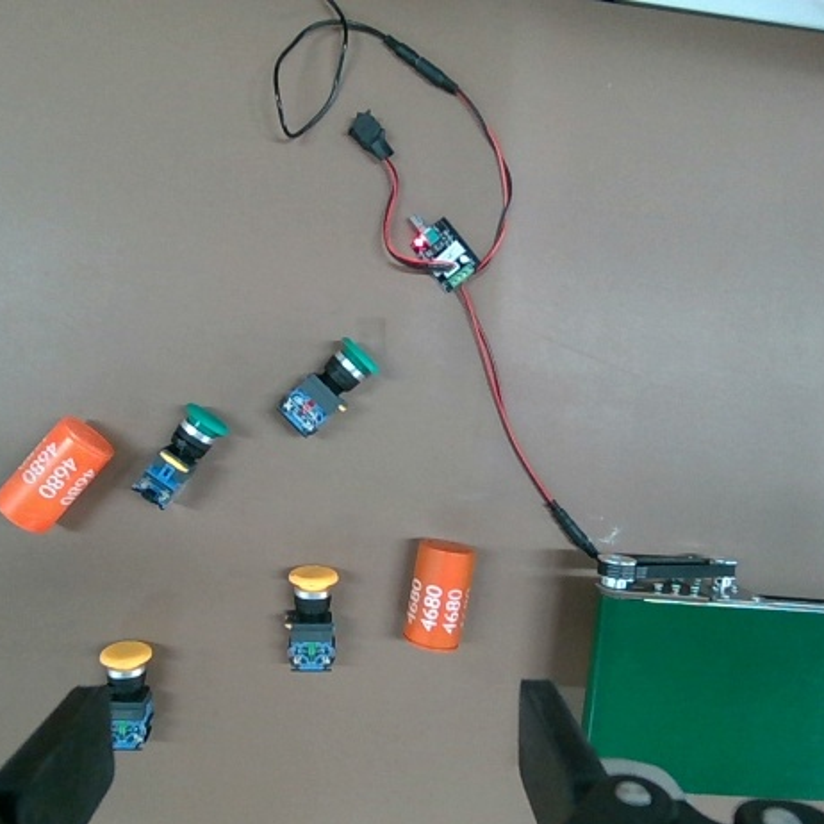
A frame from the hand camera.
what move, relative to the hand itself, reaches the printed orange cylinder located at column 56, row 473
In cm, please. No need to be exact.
left by 22 centimetres; up by 0 centimetres; forward by 34 centimetres
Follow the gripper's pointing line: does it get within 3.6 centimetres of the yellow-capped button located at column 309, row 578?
no
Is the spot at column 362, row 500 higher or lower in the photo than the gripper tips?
higher
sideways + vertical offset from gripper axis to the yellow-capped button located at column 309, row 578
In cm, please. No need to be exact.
left by 3 centimetres; down by 8 centimetres
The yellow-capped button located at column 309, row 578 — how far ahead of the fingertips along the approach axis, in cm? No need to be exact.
37 centimetres
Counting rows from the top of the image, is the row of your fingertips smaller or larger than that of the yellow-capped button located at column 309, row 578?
larger
